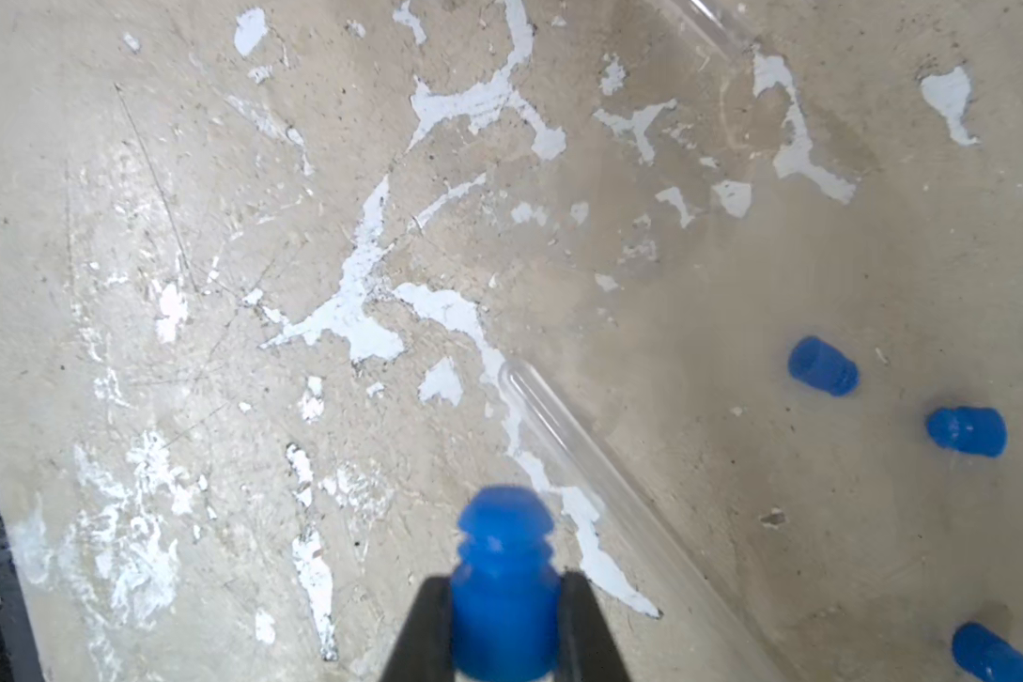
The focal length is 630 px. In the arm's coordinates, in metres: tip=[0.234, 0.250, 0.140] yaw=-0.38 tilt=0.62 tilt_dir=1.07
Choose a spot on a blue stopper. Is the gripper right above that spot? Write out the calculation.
Blue stopper: pixel (503, 582)
Spot straight below the gripper: (500, 614)
Offset right in the image ≈ -0.001 m
Offset up in the image ≈ 0.007 m
Image right, in the arm's axes = (cos(yaw), sin(yaw)) = (cos(-0.38), sin(-0.38)) = (0.929, -0.371)
Image up, in the arm's axes = (-sin(yaw), cos(yaw)) = (0.371, 0.929)
Move = offset right × image right + offset up × image up = -0.001 × (0.929, -0.371) + 0.007 × (0.371, 0.929) = (0.002, 0.007) m
New position = tip + move = (0.234, 0.250) + (0.002, 0.007) = (0.236, 0.257) m
Distance to move = √(0.002² + 0.007²) = 0.007 m
Lined up (within 0.02 m)? 0.007 < 0.02, so yes
